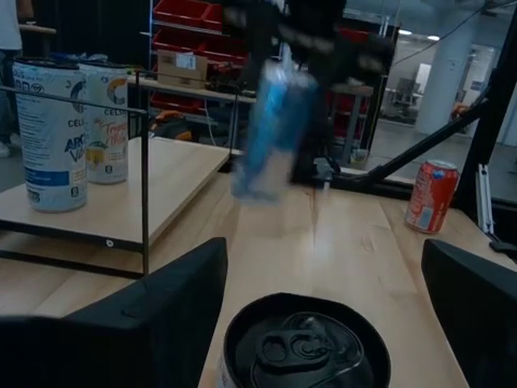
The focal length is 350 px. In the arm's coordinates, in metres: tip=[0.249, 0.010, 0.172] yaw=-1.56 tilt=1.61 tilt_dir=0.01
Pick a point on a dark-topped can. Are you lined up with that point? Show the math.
Dark-topped can: pixel (305, 347)
Spot straight below the gripper: (316, 337)
Gap right in the picture ≈ -0.004 m
Gap up in the picture ≈ -0.006 m
Picture right, in the arm's axes = (cos(yaw), sin(yaw)) = (cos(-1.56), sin(-1.56)) = (0.011, -1.000)
Picture up, in the arm's axes = (-sin(yaw), cos(yaw)) = (1.000, 0.011)
Move = gap right · picture right + gap up · picture up = -0.004 · (0.011, -1.000) + (-0.006) · (1.000, 0.011) = (-0.006, 0.004) m
Target = tip + move = (0.249, 0.010) + (-0.006, 0.004) = (0.243, 0.014) m
Length of the move = √((-0.006)² + 0.004²) = 0.007 m
Lined up (within 0.02 m)? 0.007 < 0.02, so yes
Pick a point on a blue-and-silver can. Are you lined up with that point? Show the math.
Blue-and-silver can: pixel (271, 132)
Spot straight below the gripper: (316, 337)
Gap right in the picture ≈ -0.039 m
Gap up in the picture ≈ 0.225 m
Picture right, in the arm's axes = (cos(yaw), sin(yaw)) = (cos(-1.56), sin(-1.56)) = (0.011, -1.000)
Picture up, in the arm's axes = (-sin(yaw), cos(yaw)) = (1.000, 0.011)
Move = gap right · picture right + gap up · picture up = -0.039 · (0.011, -1.000) + 0.225 · (1.000, 0.011) = (0.225, 0.041) m
Target = tip + move = (0.249, 0.010) + (0.225, 0.041) = (0.474, 0.051) m
Length of the move = √(0.225² + 0.041²) = 0.229 m
Lined up (within 0.02 m)? 0.229 ≥ 0.02, so no
